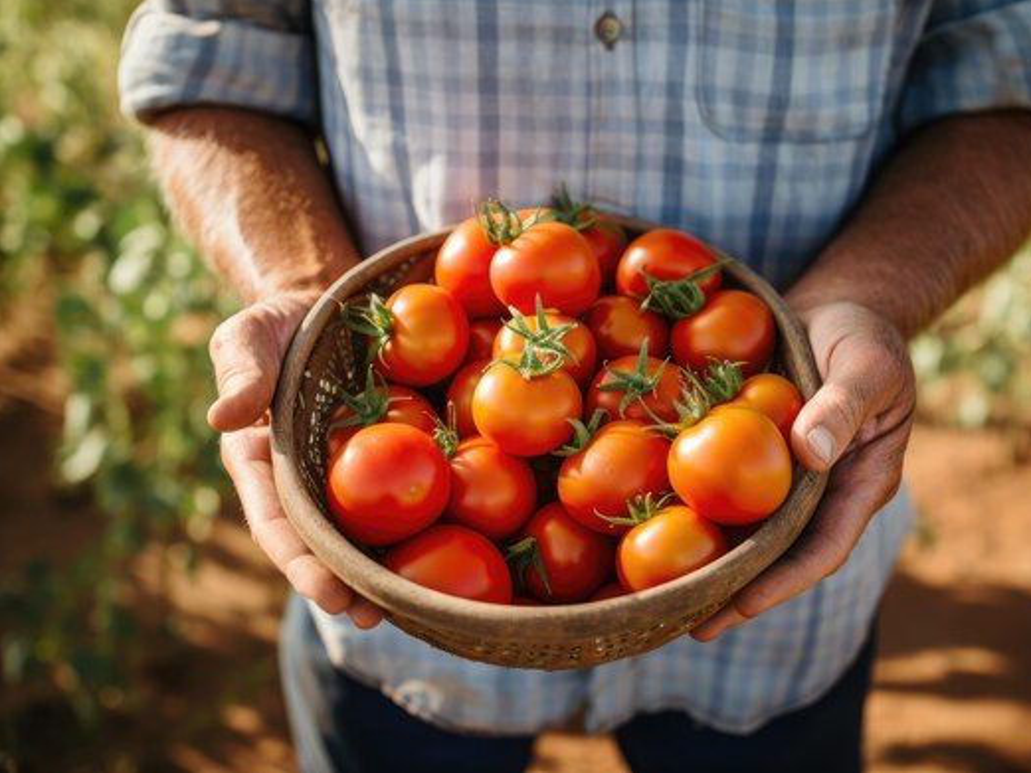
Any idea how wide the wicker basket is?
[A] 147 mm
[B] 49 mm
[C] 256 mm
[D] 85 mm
[C] 256 mm
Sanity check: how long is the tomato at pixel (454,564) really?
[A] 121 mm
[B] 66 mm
[B] 66 mm
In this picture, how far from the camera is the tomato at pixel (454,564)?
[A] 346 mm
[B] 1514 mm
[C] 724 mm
[C] 724 mm
